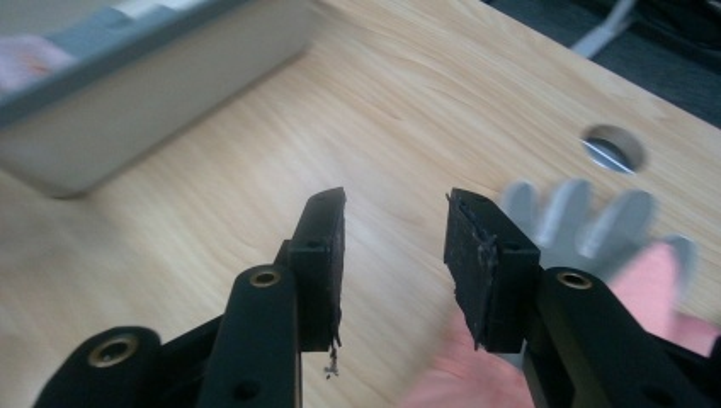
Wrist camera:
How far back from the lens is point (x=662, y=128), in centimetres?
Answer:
30.7cm.
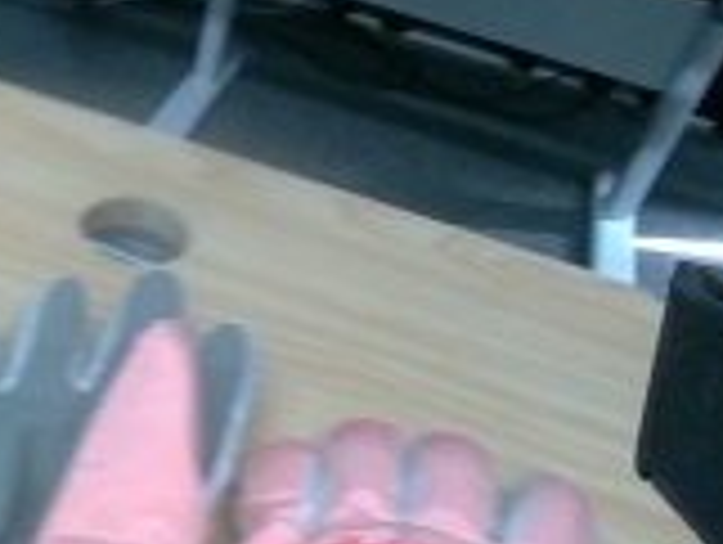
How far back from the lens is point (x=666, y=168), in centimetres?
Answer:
197.8cm.
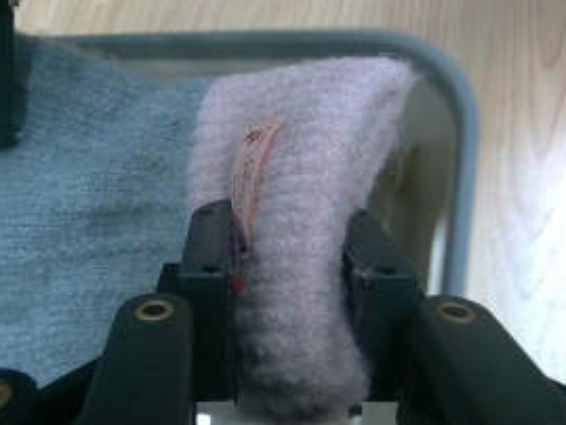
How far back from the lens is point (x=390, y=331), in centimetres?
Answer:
7.7cm.
